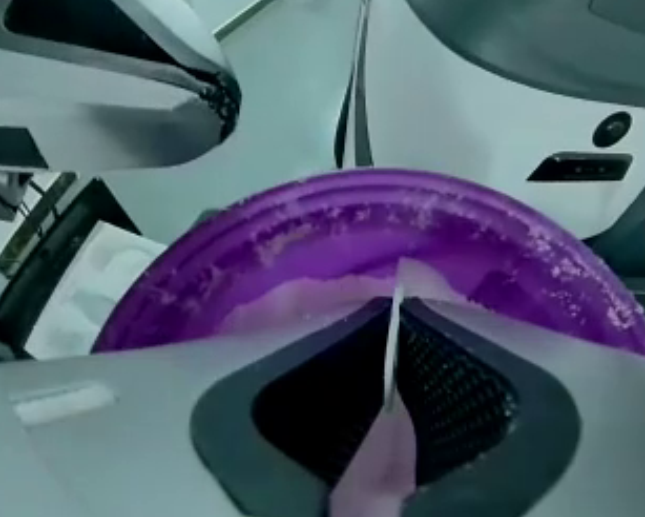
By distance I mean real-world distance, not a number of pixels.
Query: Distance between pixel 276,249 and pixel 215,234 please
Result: 2.3cm
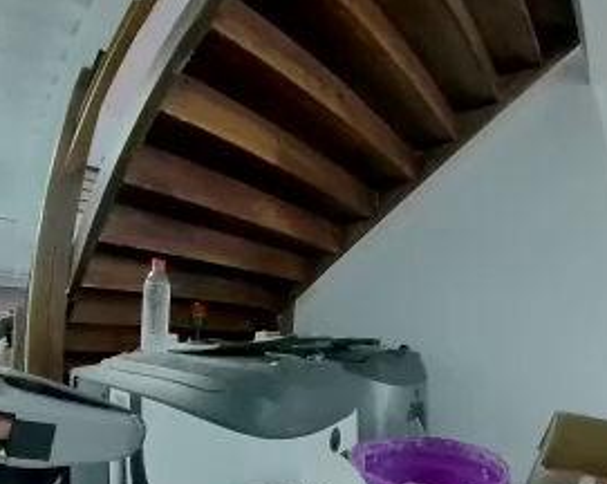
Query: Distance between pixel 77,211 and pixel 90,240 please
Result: 29.0cm
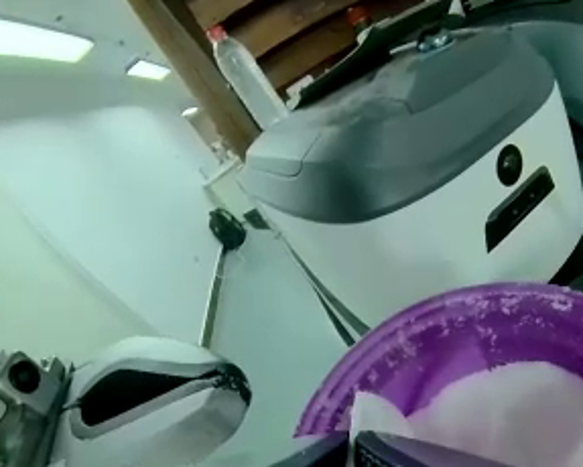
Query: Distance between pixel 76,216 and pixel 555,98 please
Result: 288.1cm
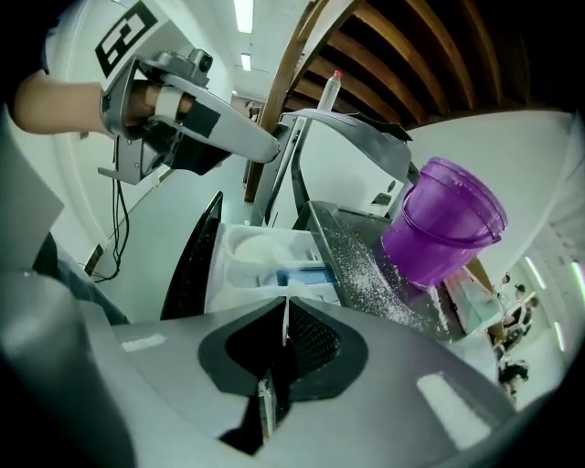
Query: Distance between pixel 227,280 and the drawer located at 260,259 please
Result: 5.5cm
